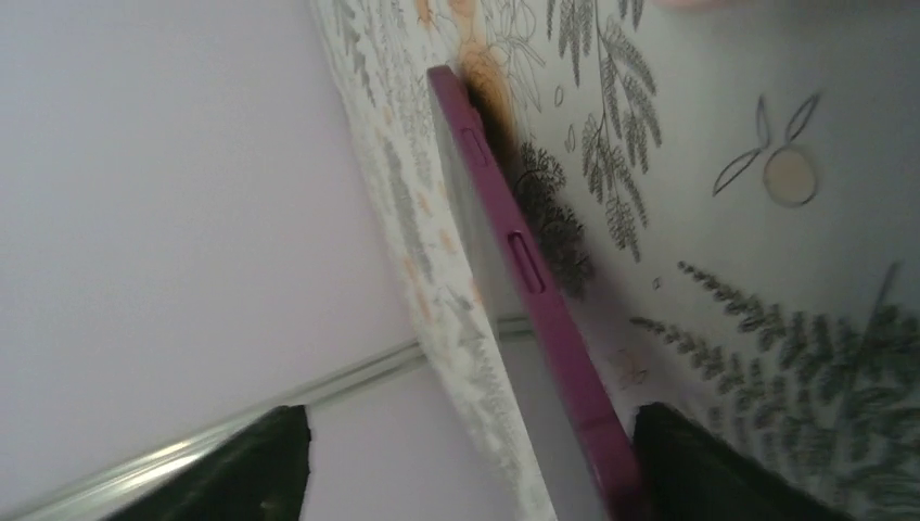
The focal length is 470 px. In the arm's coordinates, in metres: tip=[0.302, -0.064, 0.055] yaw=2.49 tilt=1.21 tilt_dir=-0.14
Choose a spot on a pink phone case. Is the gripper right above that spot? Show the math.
Pink phone case: pixel (604, 445)
Going straight down, the gripper lands at: (666, 340)
Error right in the image ≈ 0.016 m, after correcting for the viewing angle (in raw pixels, the point is left of the landing spot)
Error up in the image ≈ 0.015 m, after correcting for the viewing angle (in raw pixels, the point is below the landing spot)
Image right, in the arm's axes = (cos(yaw), sin(yaw)) = (cos(2.49), sin(2.49)) = (-0.795, 0.606)
Image up, in the arm's axes = (-sin(yaw), cos(yaw)) = (-0.606, -0.795)
Move = error right × image right + error up × image up = 0.016 × (-0.795, 0.606) + 0.015 × (-0.606, -0.795) = (-0.022, -0.002) m
Target = tip + move = (0.302, -0.064) + (-0.022, -0.002) = (0.280, -0.066) m
Length of the move = √((-0.022)² + (-0.002)²) = 0.022 m
Lined up (within 0.02 m)? 0.022 ≥ 0.02, so no
